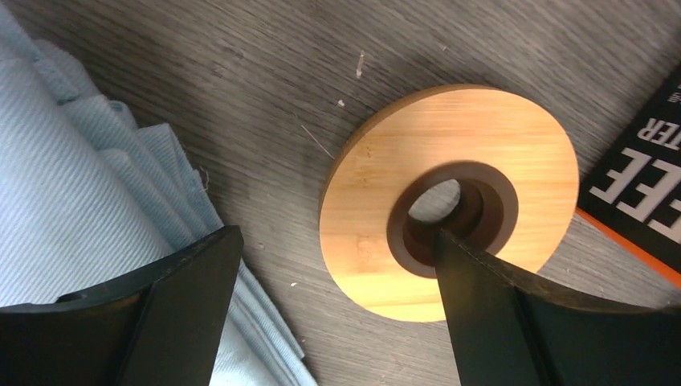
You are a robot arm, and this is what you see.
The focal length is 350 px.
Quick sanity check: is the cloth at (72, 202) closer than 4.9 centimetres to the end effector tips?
no

